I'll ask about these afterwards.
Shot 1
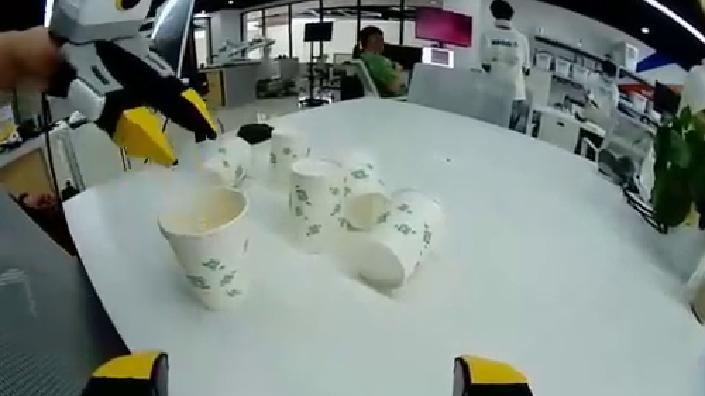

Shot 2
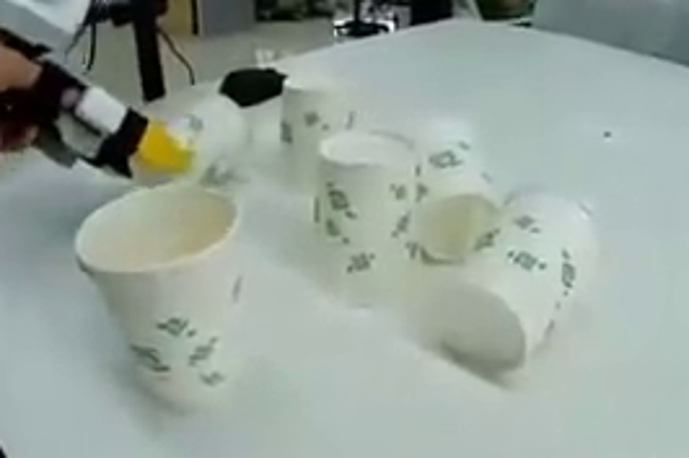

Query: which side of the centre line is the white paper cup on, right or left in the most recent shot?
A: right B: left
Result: A
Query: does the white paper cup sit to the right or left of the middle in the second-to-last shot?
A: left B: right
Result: A
